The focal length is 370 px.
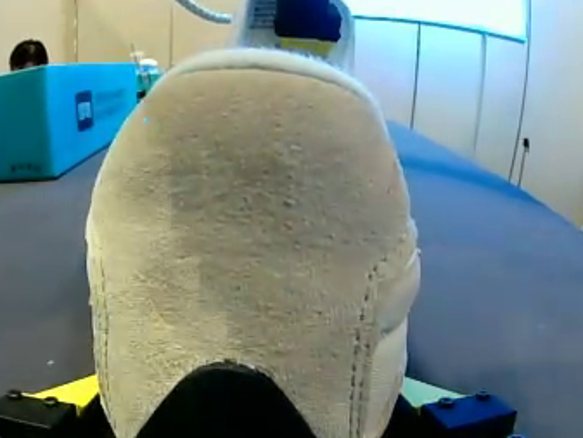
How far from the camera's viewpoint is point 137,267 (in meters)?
0.07

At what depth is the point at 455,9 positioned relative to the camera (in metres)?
1.35

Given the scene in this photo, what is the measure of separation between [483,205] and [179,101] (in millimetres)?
409

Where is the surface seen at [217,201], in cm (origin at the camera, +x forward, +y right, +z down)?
(6.7, -1.4, -0.3)

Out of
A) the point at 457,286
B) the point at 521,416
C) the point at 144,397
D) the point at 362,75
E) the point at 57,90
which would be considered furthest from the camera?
the point at 362,75

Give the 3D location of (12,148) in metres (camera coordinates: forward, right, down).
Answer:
(0.348, -0.337, -0.093)

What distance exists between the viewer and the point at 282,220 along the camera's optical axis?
6.8cm

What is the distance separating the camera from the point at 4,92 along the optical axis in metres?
0.32

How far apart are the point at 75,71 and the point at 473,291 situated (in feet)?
1.66

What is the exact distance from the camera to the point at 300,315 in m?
0.07

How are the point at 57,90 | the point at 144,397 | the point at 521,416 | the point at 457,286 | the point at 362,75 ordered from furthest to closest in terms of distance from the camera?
the point at 362,75, the point at 57,90, the point at 457,286, the point at 521,416, the point at 144,397

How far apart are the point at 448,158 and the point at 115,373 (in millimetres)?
647

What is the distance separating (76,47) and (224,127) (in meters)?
3.08

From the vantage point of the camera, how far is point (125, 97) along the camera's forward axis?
1.996ft

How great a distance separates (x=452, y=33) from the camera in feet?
5.99

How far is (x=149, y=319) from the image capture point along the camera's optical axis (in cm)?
6.6

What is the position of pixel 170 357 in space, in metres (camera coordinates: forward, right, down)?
(0.065, -0.023, 0.027)

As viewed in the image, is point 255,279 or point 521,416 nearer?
point 255,279

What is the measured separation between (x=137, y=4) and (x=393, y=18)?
1782mm

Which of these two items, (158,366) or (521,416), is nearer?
(158,366)

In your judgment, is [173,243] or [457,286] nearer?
[173,243]

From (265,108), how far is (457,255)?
247 millimetres

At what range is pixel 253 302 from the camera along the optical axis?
0.07 m
